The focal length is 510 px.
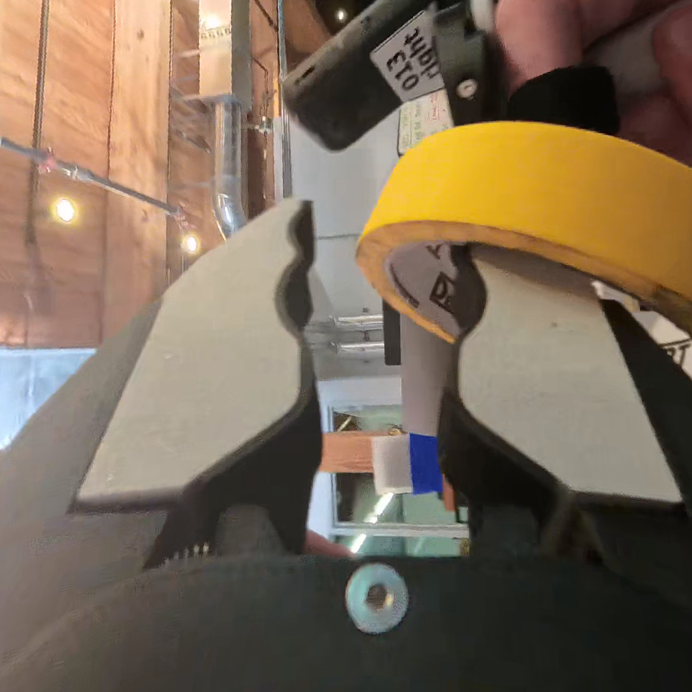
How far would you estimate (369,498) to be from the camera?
443.5cm

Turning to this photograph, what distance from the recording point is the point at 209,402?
7.7 cm

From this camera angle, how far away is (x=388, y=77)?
212 mm

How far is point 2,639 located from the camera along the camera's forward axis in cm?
5.9

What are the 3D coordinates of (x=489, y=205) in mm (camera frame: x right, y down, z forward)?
(27, -27, 91)

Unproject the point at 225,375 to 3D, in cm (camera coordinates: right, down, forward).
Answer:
(-1.8, 0.3, 8.1)

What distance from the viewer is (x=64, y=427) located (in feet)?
0.25

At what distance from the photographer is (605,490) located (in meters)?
0.07

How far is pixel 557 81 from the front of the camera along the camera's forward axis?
13.4 centimetres

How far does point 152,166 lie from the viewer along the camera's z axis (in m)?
3.30

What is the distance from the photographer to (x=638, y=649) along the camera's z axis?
5.1cm

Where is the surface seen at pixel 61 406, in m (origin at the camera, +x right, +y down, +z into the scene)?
(-0.040, 0.007, 0.079)
